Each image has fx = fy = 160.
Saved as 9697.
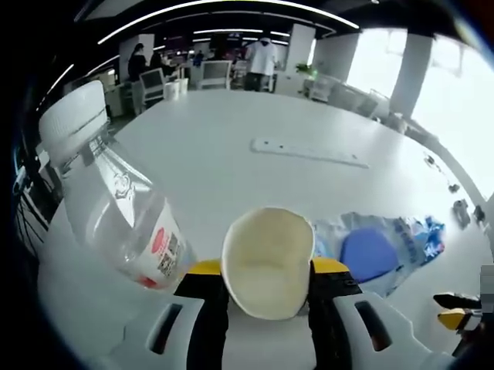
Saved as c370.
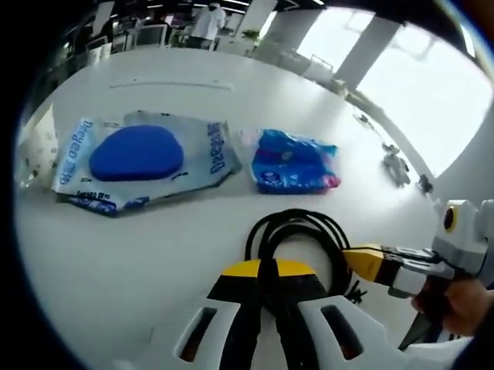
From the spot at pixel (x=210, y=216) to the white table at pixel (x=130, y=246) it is 7.6 cm.
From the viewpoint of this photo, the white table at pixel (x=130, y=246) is 9.1 cm away.
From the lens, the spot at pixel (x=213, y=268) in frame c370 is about 11.1 cm away.
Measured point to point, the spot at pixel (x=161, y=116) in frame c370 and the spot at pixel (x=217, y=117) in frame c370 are 8.8 cm apart.
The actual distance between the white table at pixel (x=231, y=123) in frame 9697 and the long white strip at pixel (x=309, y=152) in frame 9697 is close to 21.6 cm.
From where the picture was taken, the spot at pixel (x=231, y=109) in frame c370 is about 25.3 cm away.
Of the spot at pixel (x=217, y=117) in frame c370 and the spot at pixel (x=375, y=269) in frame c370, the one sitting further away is the spot at pixel (x=217, y=117) in frame c370.
